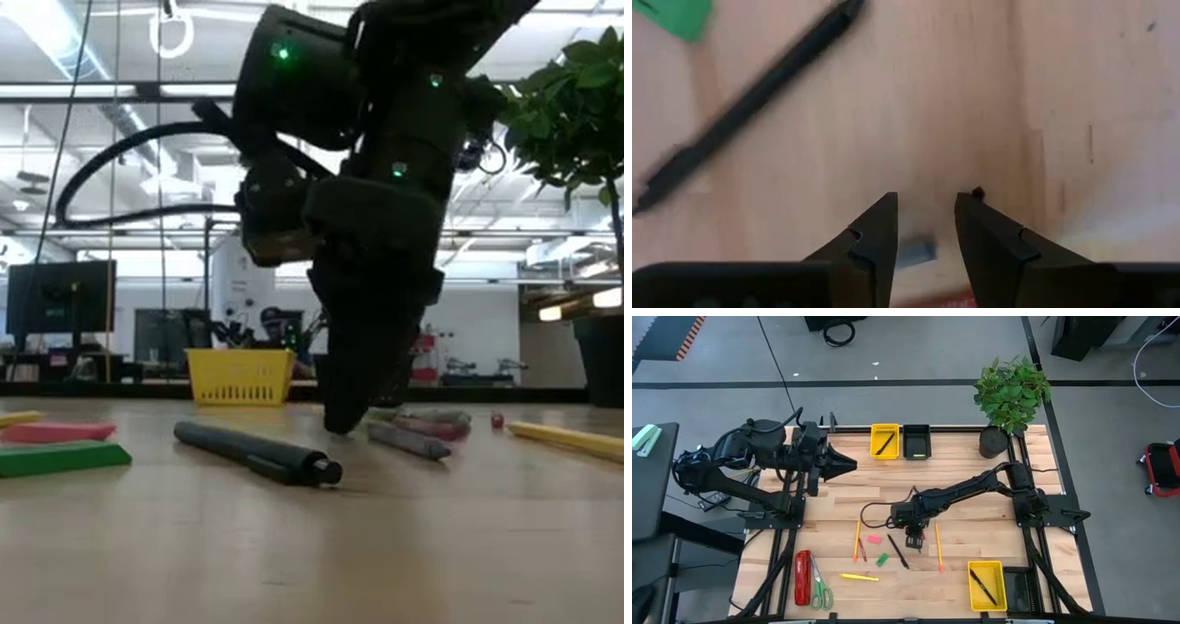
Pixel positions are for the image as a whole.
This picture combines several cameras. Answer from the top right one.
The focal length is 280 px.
What distance is the grey crayon at (917, 251) from the robot's fingertips (inches)? 0.8 in
